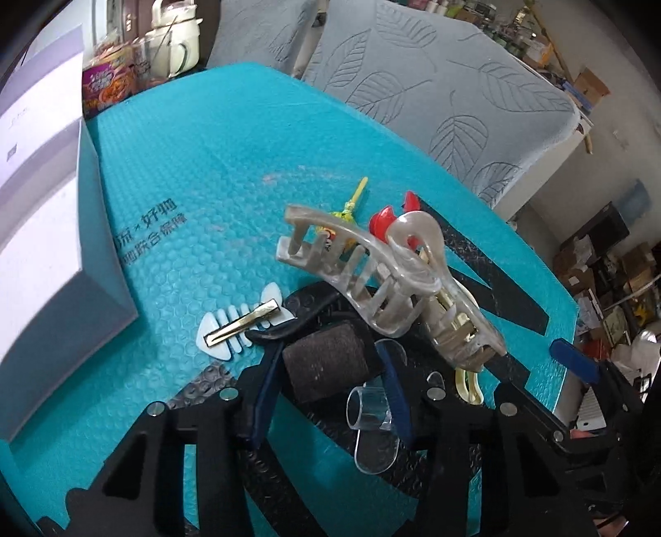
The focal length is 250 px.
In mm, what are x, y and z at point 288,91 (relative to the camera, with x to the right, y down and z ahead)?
(-52, -239, 253)

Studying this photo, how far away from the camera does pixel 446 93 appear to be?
0.891 feet

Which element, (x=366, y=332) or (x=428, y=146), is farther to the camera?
(x=428, y=146)

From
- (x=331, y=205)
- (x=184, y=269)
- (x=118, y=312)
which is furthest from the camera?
(x=331, y=205)

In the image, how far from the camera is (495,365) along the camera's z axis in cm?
14.9

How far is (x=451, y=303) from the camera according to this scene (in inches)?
4.37

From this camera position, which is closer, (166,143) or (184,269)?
(184,269)

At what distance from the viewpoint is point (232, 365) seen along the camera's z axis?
12.2 cm

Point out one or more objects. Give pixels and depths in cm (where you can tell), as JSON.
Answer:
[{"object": "black hair roller", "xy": [326, 367], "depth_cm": 9.2}, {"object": "kettle", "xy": [174, 28]}, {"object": "teal bubble mat", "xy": [215, 174], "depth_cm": 17.7}, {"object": "open lavender box", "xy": [41, 248]}, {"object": "white fishbone clip", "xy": [239, 327], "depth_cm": 12.7}, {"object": "clear clip", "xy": [372, 417]}]

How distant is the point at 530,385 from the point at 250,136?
327 millimetres

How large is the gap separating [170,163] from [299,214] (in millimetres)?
160

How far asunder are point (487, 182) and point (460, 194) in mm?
141

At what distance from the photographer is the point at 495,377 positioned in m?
0.145

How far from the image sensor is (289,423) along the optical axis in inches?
4.51

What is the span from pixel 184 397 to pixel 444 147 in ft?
1.345

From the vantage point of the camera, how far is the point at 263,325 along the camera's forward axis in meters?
0.132

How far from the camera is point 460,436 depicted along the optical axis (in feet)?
0.177

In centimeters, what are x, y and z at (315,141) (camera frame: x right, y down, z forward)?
(-1.3, -13.2, 21.5)
